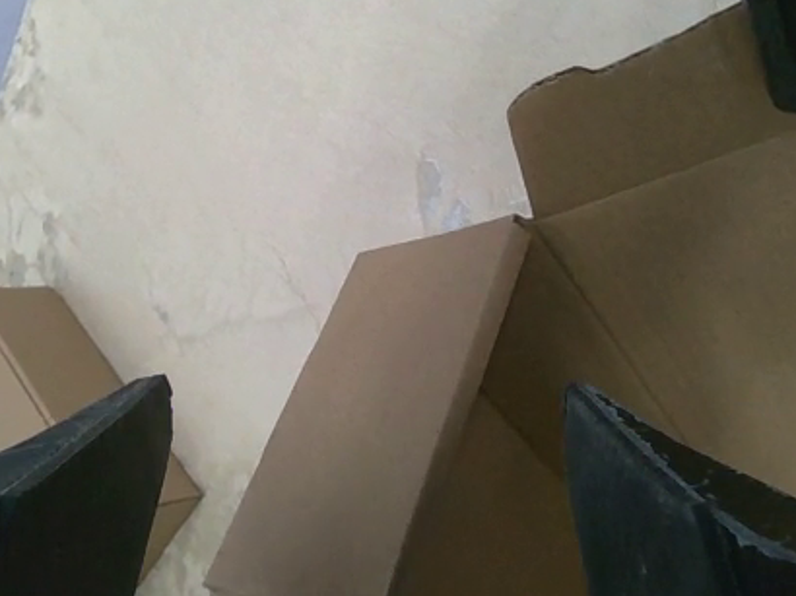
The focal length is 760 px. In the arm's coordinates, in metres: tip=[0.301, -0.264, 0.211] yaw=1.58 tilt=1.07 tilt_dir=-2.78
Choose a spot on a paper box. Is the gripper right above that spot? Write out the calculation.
Paper box: pixel (787, 286)
Spot straight below the gripper: (394, 391)
Offset right in the image ≈ 0.070 m
Offset up in the image ≈ 0.023 m
Image right, in the arm's axes = (cos(yaw), sin(yaw)) = (cos(1.58), sin(1.58)) = (-0.009, 1.000)
Image up, in the arm's axes = (-sin(yaw), cos(yaw)) = (-1.000, -0.009)
Move = offset right × image right + offset up × image up = 0.070 × (-0.009, 1.000) + 0.023 × (-1.000, -0.009) = (-0.024, 0.070) m
Target = tip + move = (0.301, -0.264) + (-0.024, 0.070) = (0.277, -0.194) m
Distance to move = √((-0.024)² + 0.070²) = 0.074 m
Lined up (within 0.02 m)? 0.074 ≥ 0.02, so no
